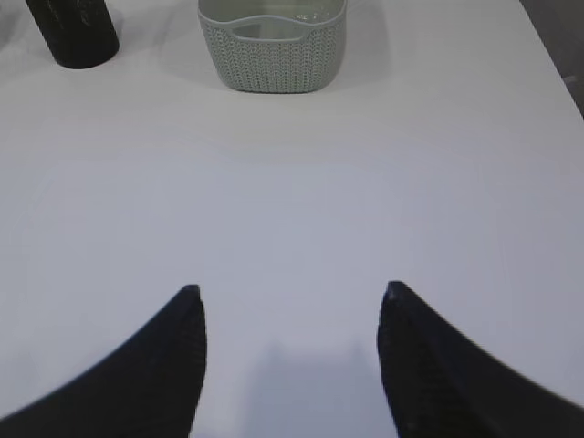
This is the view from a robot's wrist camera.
How far into the scene is point (2, 409), counting from the camera? Report lengths in centimeters. No need to be exact. Number only.
Answer: 31
Guess how far point (159, 299) is from the lens. Report lengths in centimeters. No need to be exact. Number only.
Answer: 35
Is point (313, 325) more remote from the camera than point (7, 144)? Yes or no?
Answer: no
83 centimeters — is point (448, 47) closer than that to the camera? Yes or no?
Answer: yes
Range to point (151, 397)? Report lengths in centimeters. No need to be exact. Number only.
Answer: 8
